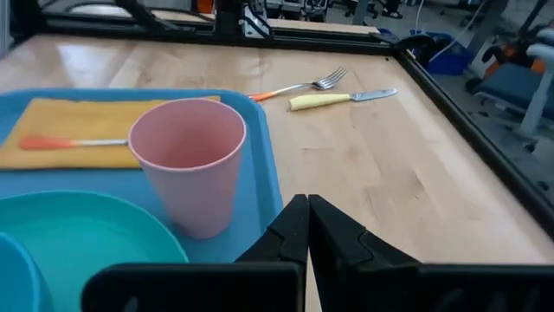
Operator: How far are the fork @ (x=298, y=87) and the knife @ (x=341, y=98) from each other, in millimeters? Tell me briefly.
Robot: From the fork @ (x=298, y=87) to the knife @ (x=341, y=98) it is 76 mm.
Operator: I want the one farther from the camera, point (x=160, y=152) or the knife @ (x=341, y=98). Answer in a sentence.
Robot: When point (x=160, y=152) and the knife @ (x=341, y=98) are compared by camera distance, the farther is the knife @ (x=341, y=98).
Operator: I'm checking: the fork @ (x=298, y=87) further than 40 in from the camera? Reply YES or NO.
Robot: NO
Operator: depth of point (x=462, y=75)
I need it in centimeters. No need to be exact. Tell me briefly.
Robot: Point (x=462, y=75) lies at roughly 267 cm from the camera.
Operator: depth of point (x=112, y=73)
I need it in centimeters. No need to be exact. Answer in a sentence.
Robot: The estimated depth of point (x=112, y=73) from the camera is 46 cm.
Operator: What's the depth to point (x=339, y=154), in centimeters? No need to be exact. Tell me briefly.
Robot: From the lens, point (x=339, y=154) is about 37 cm away.
